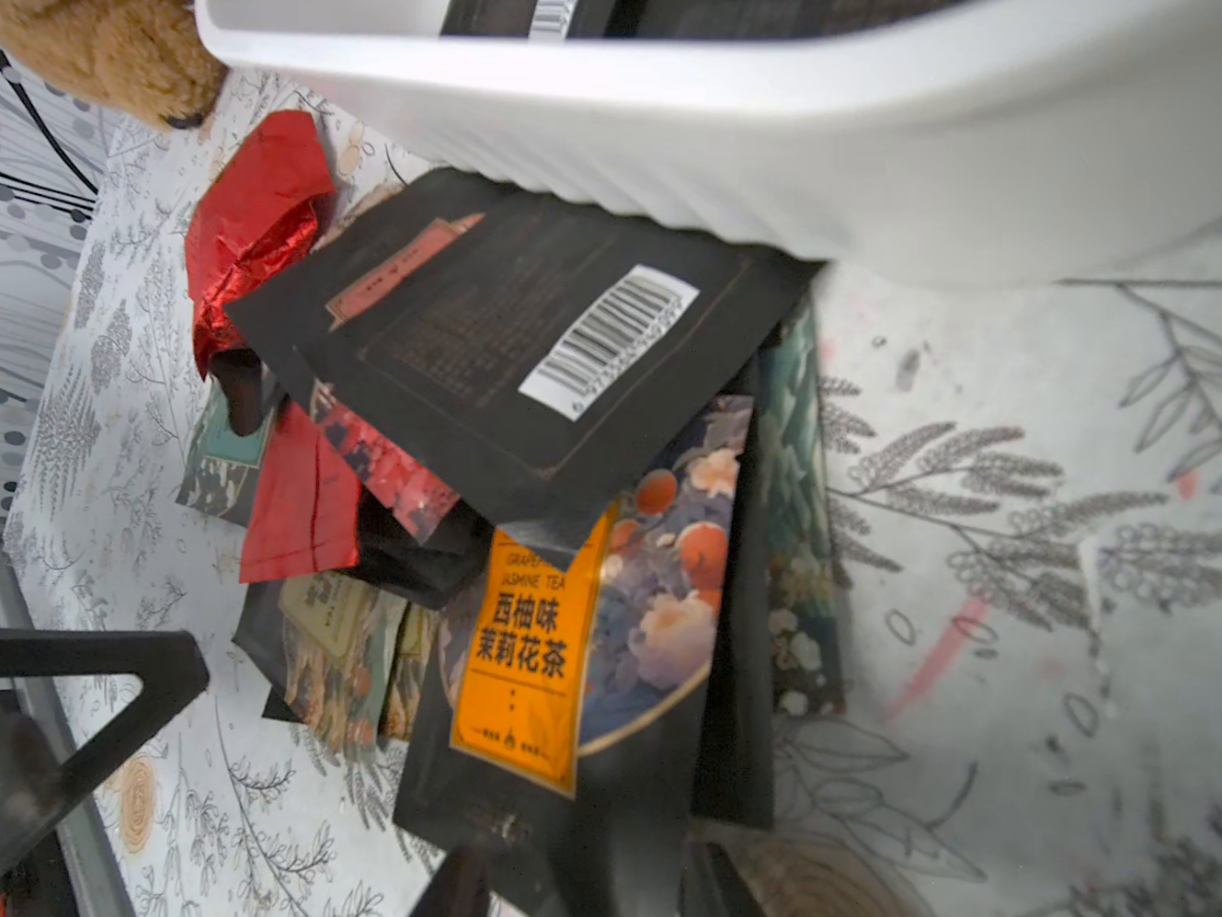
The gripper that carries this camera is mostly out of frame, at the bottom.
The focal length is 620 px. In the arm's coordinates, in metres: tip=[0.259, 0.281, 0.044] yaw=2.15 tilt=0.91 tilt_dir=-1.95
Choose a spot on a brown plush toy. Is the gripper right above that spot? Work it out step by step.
Brown plush toy: at (104, 32)
Where the gripper would land: (604, 871)
Error right in the image ≈ -0.263 m
Error up in the image ≈ 0.306 m
Image right, in the arm's axes = (cos(yaw), sin(yaw)) = (cos(2.15), sin(2.15)) = (-0.547, 0.837)
Image up, in the arm's axes = (-sin(yaw), cos(yaw)) = (-0.837, -0.547)
Move = error right · image right + error up · image up = -0.263 · (-0.547, 0.837) + 0.306 · (-0.837, -0.547) = (-0.112, -0.388) m
New position = tip + move = (0.259, 0.281) + (-0.112, -0.388) = (0.147, -0.107) m
Length of the move = √((-0.112)² + (-0.388)²) = 0.404 m
Lined up (within 0.02 m)? 0.404 ≥ 0.02, so no
